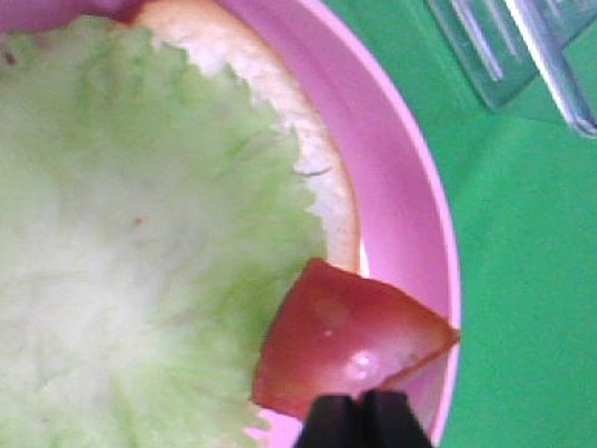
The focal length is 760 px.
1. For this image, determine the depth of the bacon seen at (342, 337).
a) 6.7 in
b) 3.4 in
a
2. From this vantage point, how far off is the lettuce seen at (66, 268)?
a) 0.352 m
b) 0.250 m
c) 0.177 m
c
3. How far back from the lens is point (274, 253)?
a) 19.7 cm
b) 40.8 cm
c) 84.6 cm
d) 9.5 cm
a
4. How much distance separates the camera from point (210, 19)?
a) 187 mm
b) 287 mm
a
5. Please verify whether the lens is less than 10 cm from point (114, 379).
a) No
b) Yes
a
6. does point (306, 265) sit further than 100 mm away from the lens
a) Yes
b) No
a
